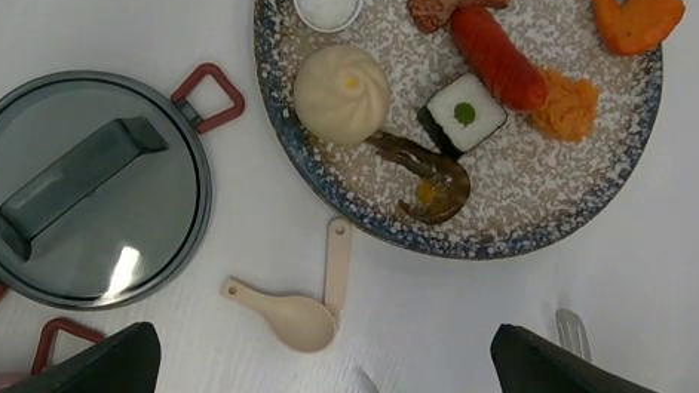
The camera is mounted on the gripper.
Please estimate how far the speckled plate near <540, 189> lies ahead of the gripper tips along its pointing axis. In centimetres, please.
21.2 cm
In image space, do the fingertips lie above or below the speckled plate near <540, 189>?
below
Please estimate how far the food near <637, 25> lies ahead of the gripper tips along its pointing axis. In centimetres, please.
28.5 cm
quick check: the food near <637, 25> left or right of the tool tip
right
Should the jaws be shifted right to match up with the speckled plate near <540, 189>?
yes
